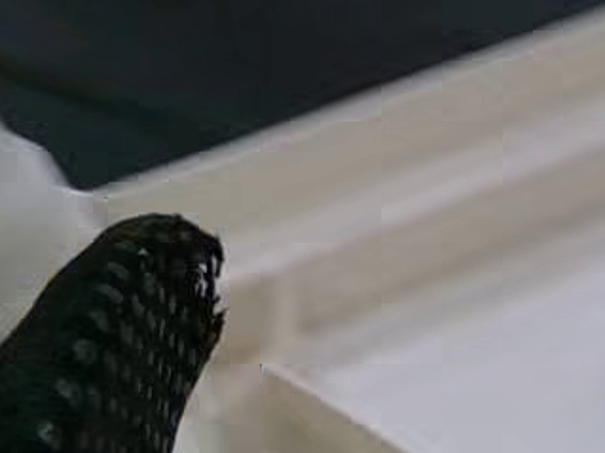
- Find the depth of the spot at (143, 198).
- 25.1 centimetres.
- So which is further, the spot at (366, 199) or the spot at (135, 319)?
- The spot at (366, 199).
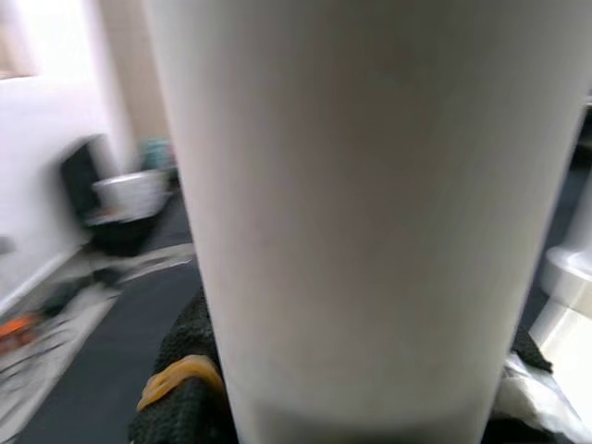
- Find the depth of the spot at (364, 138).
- 4.4 centimetres.
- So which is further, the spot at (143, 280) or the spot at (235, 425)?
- The spot at (143, 280).
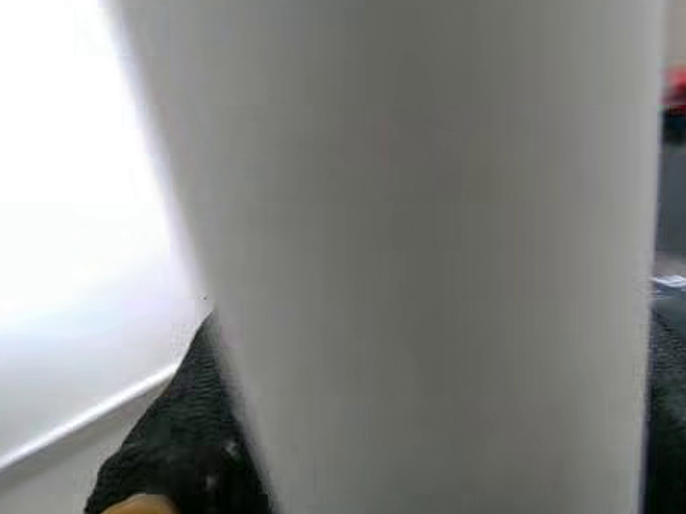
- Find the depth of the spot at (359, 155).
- 5.1 centimetres.
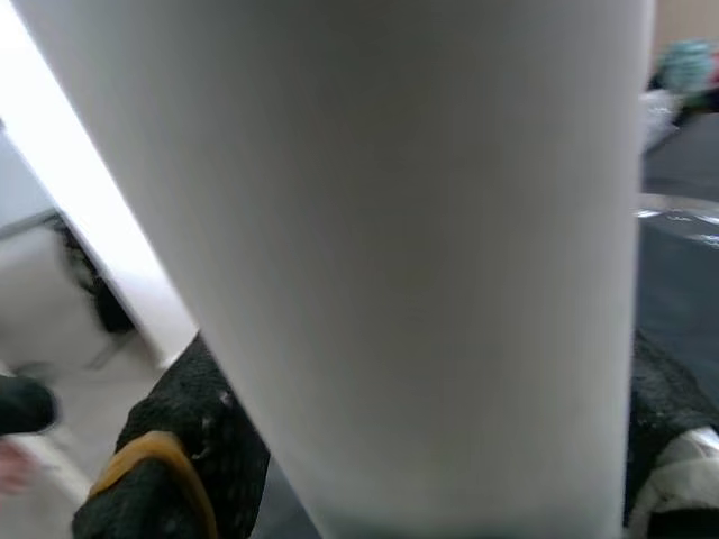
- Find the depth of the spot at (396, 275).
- 4.7 centimetres.
